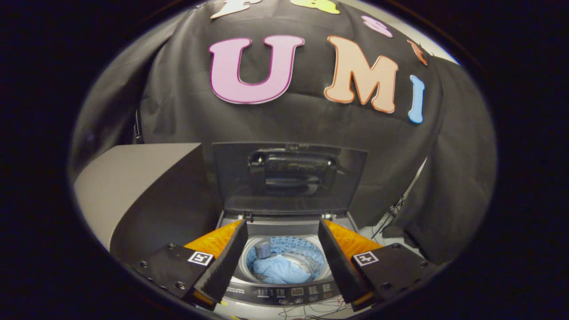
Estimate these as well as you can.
If I'm looking through this camera, how far away is the spot at x=391, y=197 (inches)? Use a full sentence. Measured from the camera, the spot at x=391, y=197 is 27.3 inches away.
is the spot at x=372, y=195 closer than 20 inches to the camera
Reply YES or NO. NO
Give the depth of the spot at x=388, y=84 relative to the camera. Give it in inches. Use a full sentence. The spot at x=388, y=84 lies at roughly 14.1 inches from the camera.
which one is more distant the spot at x=330, y=191 or the spot at x=333, y=118
Use a full sentence. Of the spot at x=330, y=191 and the spot at x=333, y=118, the more remote from the camera is the spot at x=333, y=118.
I'd like the distance from the camera to the spot at x=299, y=199. Give it in inches. Use a full sentence. Looking through the camera, the spot at x=299, y=199 is about 14.6 inches away.
how far is it the spot at x=333, y=118 to the spot at x=330, y=191
Give it in inches. Use a full sentence. The Euclidean distance from the spot at x=333, y=118 to the spot at x=330, y=191 measures 10.7 inches.
camera to the spot at x=250, y=191 distance pls
Give it in inches. Use a full sentence. Relative to the camera, the spot at x=250, y=191 sits at a depth of 13.6 inches.
